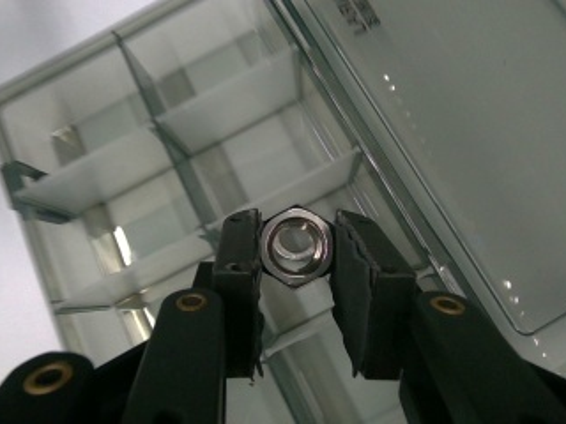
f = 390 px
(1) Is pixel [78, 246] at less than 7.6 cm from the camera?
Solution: No
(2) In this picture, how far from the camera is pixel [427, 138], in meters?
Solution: 0.18 m
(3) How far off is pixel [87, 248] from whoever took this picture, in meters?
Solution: 0.18 m
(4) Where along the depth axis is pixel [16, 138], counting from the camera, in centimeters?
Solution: 16 cm
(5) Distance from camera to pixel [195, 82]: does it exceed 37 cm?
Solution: No
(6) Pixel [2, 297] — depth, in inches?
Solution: 7 in
